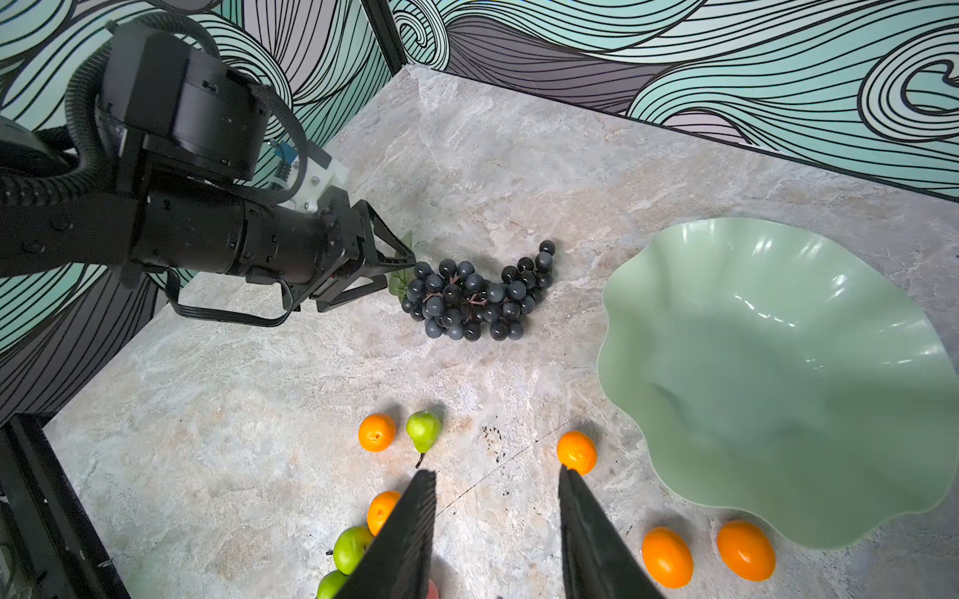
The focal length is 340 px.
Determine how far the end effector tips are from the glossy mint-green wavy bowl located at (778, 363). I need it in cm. 32.3 cm
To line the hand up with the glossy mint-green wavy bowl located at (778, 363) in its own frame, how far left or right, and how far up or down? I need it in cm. 25.4 cm to the right; 9.7 cm down
